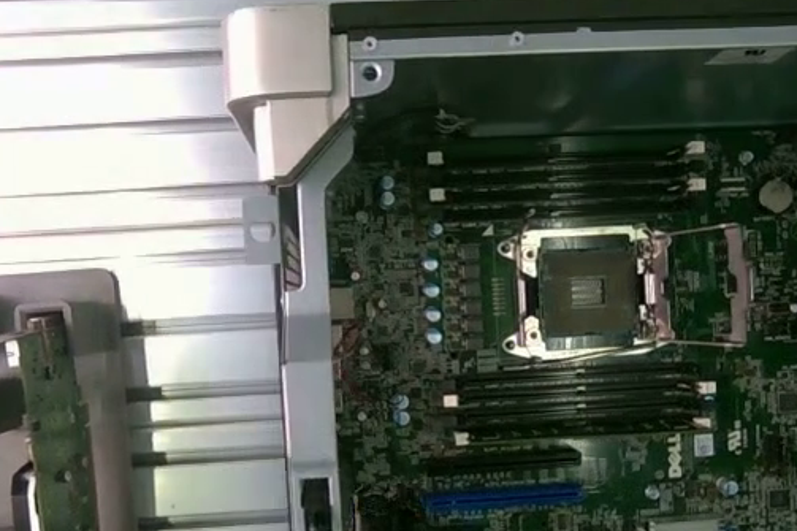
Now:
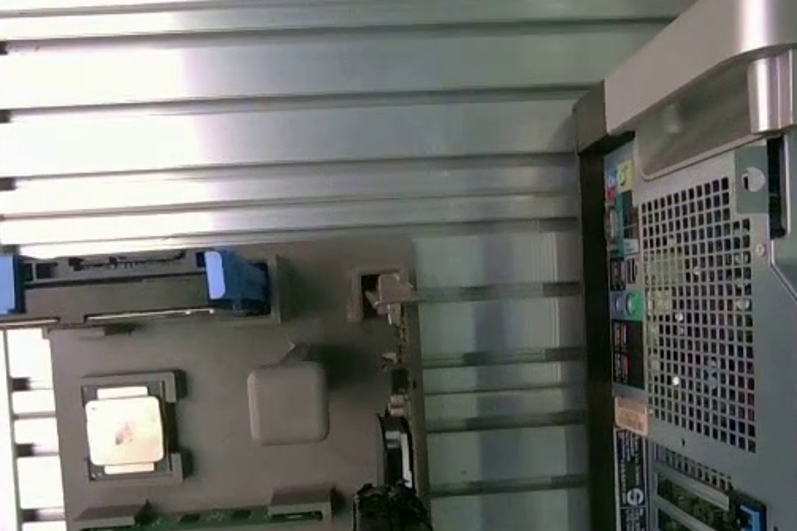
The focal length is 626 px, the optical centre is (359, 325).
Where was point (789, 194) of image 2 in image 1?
[303, 245]
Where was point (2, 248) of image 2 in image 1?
out of view
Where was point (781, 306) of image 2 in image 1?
[283, 361]
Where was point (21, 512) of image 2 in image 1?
out of view
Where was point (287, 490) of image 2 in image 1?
out of view
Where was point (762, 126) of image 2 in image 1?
[261, 175]
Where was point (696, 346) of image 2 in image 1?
hidden
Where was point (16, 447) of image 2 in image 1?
out of view
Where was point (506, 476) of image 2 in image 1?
[215, 510]
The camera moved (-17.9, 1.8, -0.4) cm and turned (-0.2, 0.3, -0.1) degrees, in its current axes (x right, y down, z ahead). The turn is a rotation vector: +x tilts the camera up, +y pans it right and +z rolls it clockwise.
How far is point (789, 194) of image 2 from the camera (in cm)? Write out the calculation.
Same point in image 1: (303, 245)
Lens distortion: small
With the camera's turn undone = (303, 245) rotated by (0.2, -0.3, 0.1) degrees = (300, 243)
Parallax in x = 300 - 789 = -489 px
Pixels from centre = 300 - 359 = -59 px
Depth = (focal length * move right - pixels from centre * move ahead) / parallax = (626 * (-17.9) - (-59) * (-0.4)) / (-489) = (-11205.4 - 23.6) / (-489) = -11229 / (-489) = 23.0 cm
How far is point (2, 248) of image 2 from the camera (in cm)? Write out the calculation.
Same point in image 1: out of view, so can't triangulate
Depth by eye ≈ 37.3 cm
